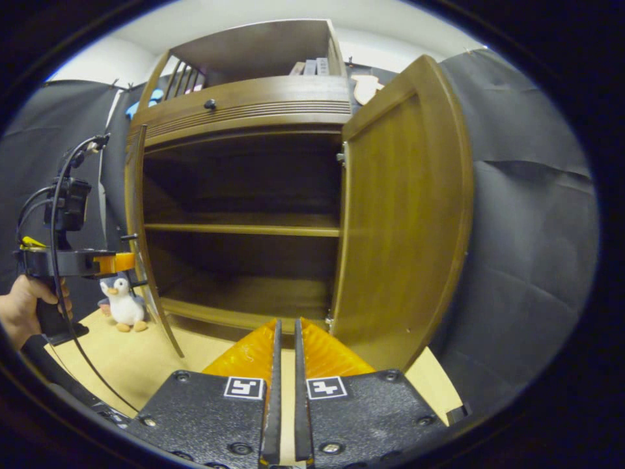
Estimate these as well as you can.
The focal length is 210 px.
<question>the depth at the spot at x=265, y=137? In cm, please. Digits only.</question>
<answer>38</answer>
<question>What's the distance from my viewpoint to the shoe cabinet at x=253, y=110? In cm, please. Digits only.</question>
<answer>33</answer>
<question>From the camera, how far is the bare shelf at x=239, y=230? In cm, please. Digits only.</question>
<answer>40</answer>
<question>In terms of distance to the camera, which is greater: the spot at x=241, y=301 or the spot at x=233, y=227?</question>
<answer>spot at x=241, y=301</answer>
